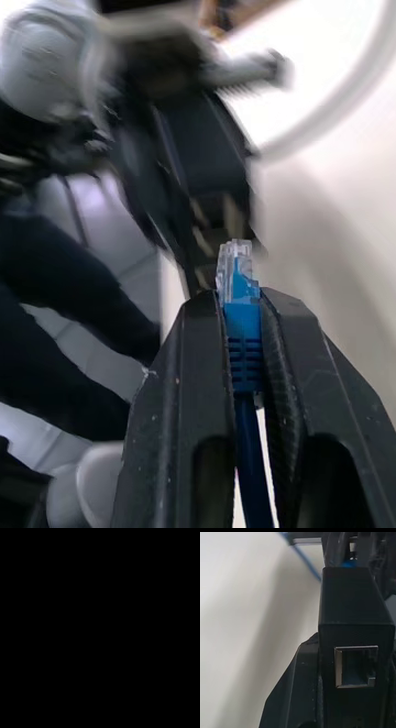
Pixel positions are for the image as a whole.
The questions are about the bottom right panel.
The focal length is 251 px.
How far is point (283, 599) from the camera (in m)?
0.286
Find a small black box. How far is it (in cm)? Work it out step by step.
Position in the image: (354, 659)
Edge pixels: (320, 664), (388, 664)
Size in the image = 388 - 320 = 68 px
True size: about 1.9 cm
Distance from the camera = focal length * true size / size in the image = 251 * 1.9 / 68 = 7.0 cm
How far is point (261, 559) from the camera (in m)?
0.331
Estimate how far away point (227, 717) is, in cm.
17.1
